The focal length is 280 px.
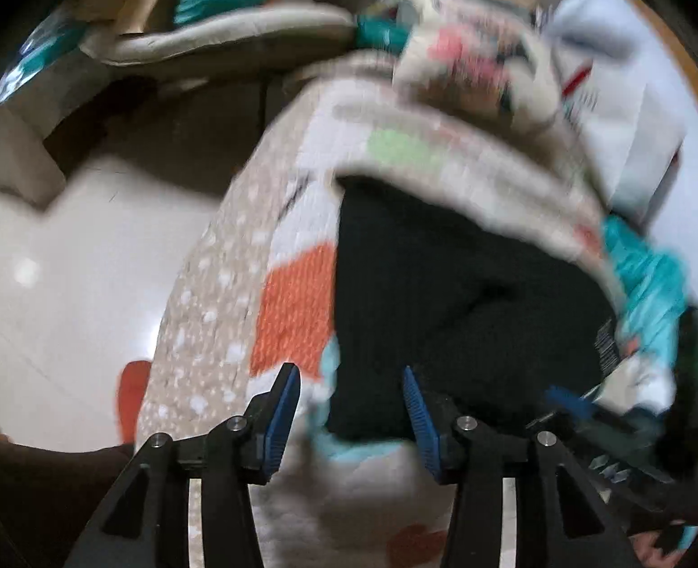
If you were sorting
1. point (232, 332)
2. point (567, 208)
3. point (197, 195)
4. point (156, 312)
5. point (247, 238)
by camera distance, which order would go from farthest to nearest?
point (197, 195), point (156, 312), point (567, 208), point (247, 238), point (232, 332)

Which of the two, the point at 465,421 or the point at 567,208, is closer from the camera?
the point at 465,421

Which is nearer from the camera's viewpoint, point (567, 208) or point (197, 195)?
point (567, 208)

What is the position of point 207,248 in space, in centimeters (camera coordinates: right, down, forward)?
(-12.3, -3.2, 21.9)

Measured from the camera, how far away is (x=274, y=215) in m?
0.218

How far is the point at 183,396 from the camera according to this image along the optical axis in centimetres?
15.0

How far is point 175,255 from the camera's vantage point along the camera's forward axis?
0.533 meters

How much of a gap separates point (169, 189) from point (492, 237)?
754mm

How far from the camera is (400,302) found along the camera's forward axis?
17.8 centimetres

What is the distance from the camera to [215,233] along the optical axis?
0.230m

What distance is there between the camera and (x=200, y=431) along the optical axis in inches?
5.29

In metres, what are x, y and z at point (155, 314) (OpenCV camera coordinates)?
(-0.395, 0.058, 0.462)

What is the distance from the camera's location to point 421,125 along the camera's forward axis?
13.54 inches

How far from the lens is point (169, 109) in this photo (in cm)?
76.5

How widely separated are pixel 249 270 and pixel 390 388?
12.5cm

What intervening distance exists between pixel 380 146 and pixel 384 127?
5.0 cm

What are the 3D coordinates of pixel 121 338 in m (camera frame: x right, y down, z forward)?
(-0.461, 0.103, 0.413)

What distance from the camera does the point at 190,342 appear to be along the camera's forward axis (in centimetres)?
17.0

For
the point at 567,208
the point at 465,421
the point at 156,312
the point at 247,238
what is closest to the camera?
the point at 465,421

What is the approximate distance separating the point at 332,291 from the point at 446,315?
0.078 metres

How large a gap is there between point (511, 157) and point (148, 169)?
918 mm

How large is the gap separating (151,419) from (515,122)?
595mm
